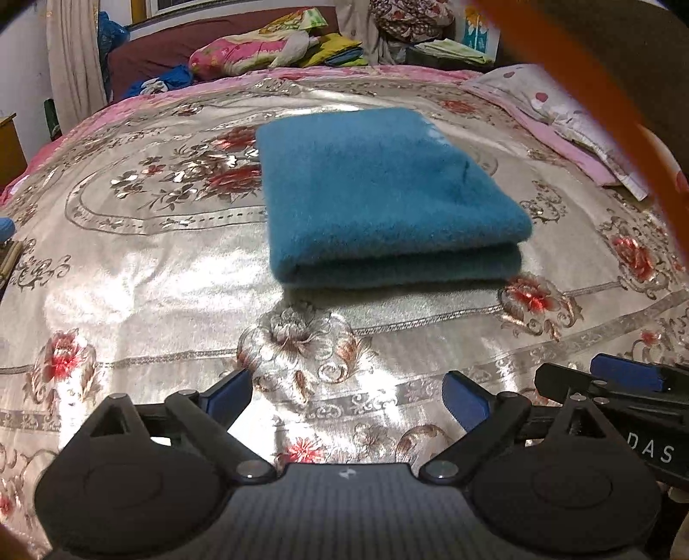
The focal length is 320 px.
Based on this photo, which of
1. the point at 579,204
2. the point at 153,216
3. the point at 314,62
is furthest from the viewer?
the point at 314,62

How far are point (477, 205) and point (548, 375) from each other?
0.510ft

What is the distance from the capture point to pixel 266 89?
2.265 feet

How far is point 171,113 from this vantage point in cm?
60.6

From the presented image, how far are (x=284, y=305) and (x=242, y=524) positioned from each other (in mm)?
200

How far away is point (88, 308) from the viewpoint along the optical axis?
222 mm

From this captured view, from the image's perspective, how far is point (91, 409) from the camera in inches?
6.71

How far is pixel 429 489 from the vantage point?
2.11 inches

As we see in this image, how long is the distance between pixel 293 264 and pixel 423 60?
1.699 metres

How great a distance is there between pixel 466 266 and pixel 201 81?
6.106ft

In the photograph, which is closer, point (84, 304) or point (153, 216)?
point (84, 304)

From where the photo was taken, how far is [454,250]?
23.9 centimetres

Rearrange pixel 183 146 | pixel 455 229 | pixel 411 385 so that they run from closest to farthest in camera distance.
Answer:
1. pixel 411 385
2. pixel 455 229
3. pixel 183 146

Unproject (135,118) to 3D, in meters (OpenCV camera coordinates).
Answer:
(-0.579, -0.495, 0.636)

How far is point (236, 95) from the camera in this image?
2.196 feet

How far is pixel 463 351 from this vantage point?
217 millimetres

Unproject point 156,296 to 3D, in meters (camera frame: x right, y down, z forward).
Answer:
(-0.161, -0.002, 0.238)

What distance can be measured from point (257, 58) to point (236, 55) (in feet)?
0.432

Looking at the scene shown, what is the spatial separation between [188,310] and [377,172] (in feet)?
0.631

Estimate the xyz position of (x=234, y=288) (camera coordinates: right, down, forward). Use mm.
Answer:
(-90, -8, 247)

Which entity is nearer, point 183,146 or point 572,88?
point 183,146

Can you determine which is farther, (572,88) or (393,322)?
(572,88)

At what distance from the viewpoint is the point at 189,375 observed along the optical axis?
7.74 inches
